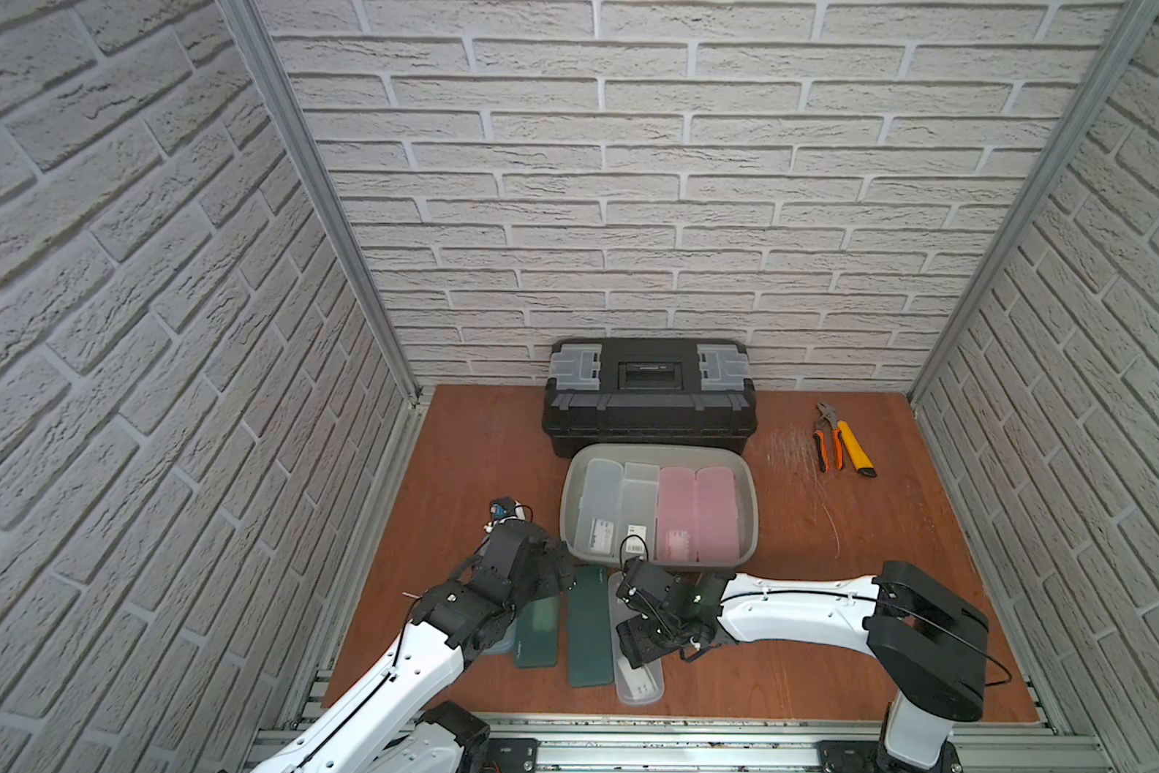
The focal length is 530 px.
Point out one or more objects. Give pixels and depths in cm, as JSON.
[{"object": "yellow utility knife", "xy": [863, 466], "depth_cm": 109.1}, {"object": "orange handled pliers", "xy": [829, 417], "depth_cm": 118.4}, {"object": "black plastic toolbox", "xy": [608, 391], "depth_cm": 98.7}]
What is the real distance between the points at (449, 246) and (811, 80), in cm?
66.6
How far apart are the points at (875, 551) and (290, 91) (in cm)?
121.9
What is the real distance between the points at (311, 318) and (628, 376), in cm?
55.4
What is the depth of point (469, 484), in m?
1.07
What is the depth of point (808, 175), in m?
0.89
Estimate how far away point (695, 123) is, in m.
0.83
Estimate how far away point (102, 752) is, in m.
0.55
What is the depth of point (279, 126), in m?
0.80
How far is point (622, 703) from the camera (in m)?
0.81
